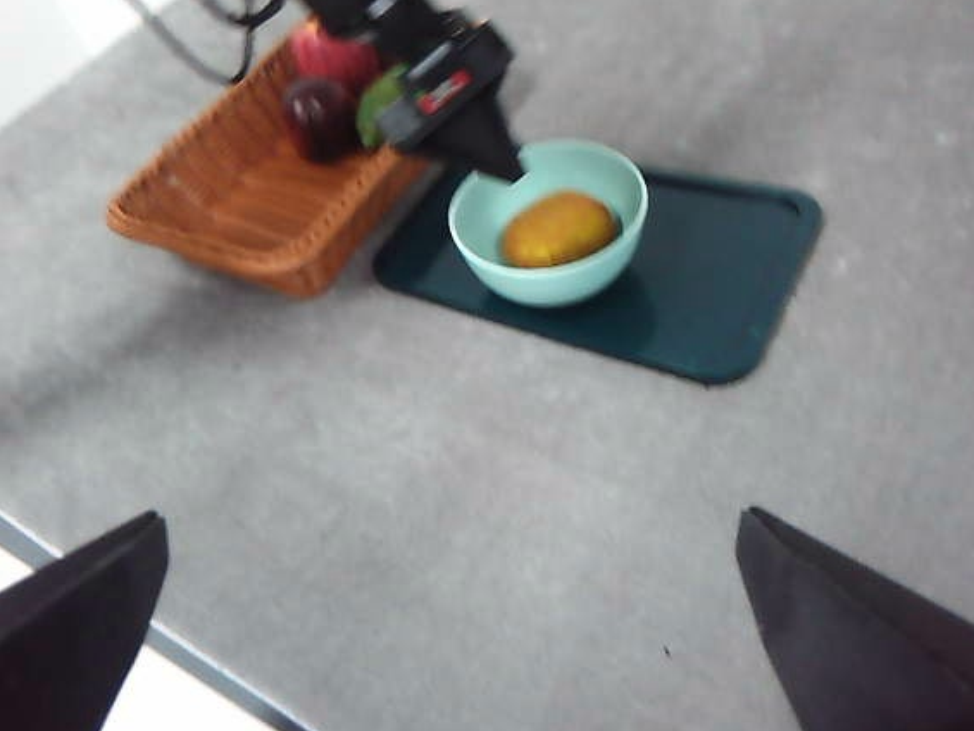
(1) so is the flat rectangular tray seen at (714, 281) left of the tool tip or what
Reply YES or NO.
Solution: NO
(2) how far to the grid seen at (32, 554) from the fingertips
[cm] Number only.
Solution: not in view
